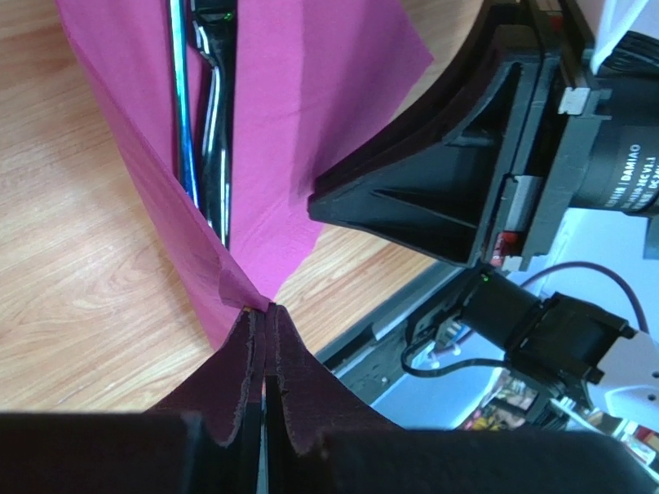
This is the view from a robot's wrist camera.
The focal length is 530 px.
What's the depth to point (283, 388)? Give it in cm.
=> 8.5 centimeters
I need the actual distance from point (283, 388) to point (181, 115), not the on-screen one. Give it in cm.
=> 13.1 centimeters
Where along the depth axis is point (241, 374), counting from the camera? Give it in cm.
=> 9.0 centimeters
